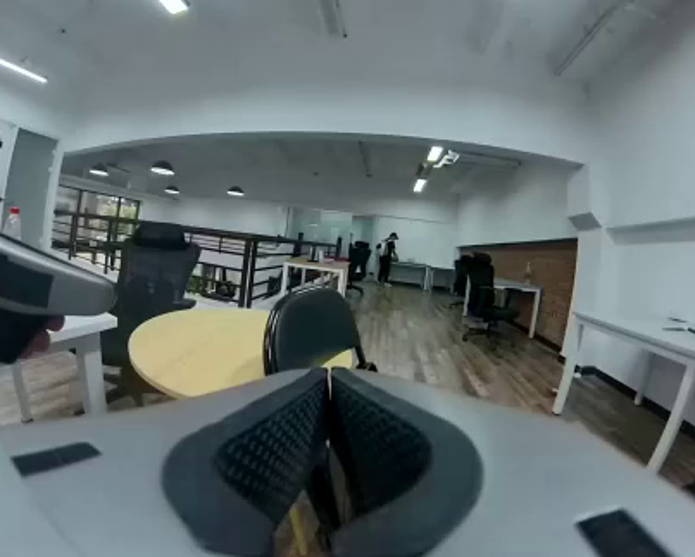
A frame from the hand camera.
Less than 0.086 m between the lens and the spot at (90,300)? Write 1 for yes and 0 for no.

0

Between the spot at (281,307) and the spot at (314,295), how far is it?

about 0.135 m

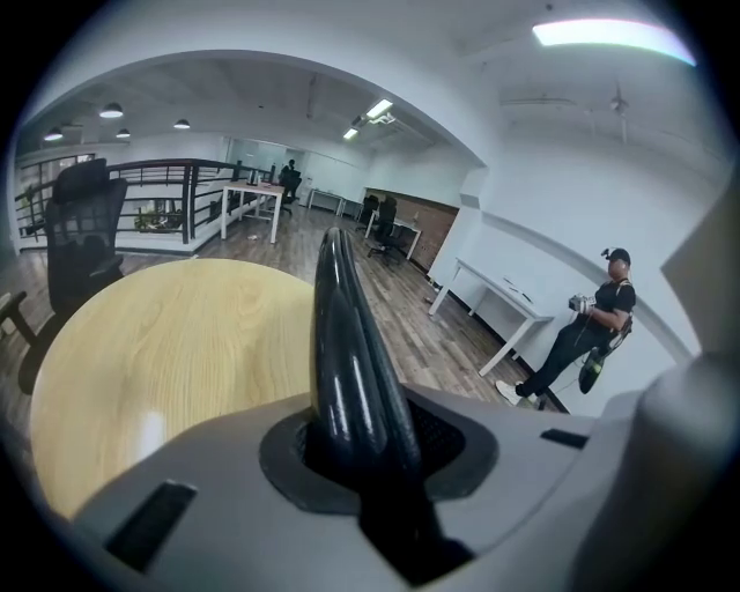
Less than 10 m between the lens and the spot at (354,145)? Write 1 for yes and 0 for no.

1

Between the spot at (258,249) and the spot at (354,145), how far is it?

about 5.808 m

